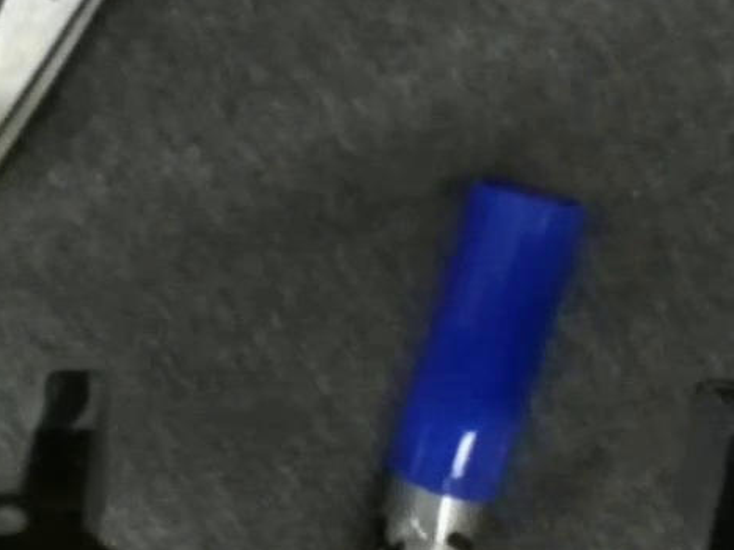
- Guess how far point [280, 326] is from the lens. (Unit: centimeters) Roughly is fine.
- 18 centimeters.
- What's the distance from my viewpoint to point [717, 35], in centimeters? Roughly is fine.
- 17 centimeters.
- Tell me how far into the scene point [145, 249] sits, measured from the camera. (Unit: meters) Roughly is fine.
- 0.17 meters.
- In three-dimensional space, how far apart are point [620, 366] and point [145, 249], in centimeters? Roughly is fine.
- 8 centimeters.
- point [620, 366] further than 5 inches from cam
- Yes.
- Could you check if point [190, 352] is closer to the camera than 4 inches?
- No.
